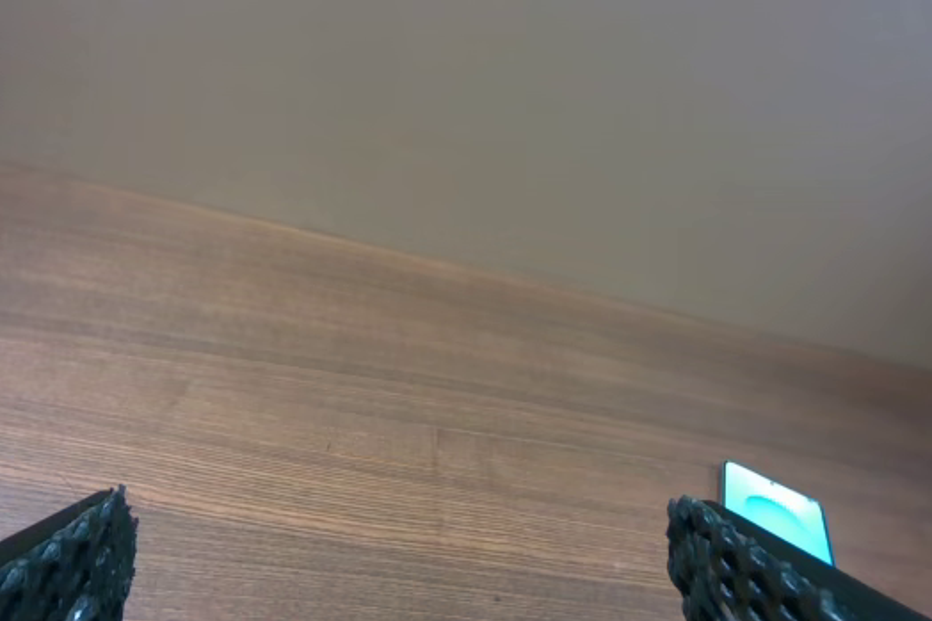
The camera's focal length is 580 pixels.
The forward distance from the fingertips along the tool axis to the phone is 23.2 centimeters.
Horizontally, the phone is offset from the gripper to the right.
